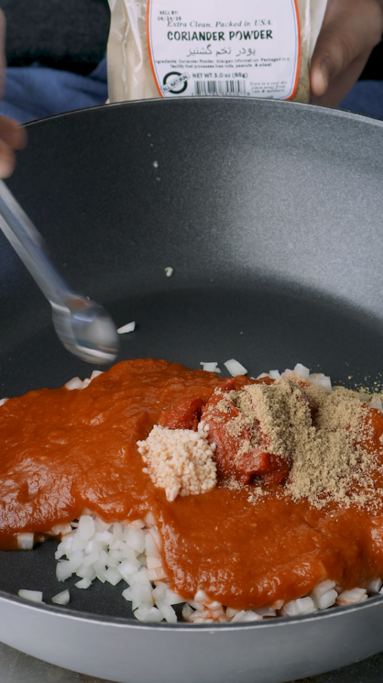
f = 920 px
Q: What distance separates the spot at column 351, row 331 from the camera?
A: Roughly 595 millimetres.
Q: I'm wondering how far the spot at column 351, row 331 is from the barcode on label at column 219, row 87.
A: Roughly 191 millimetres.
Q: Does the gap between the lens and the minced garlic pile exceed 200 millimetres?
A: Yes.
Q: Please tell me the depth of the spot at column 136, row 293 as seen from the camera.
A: Roughly 623 millimetres.
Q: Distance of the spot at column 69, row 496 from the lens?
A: Roughly 484 millimetres.
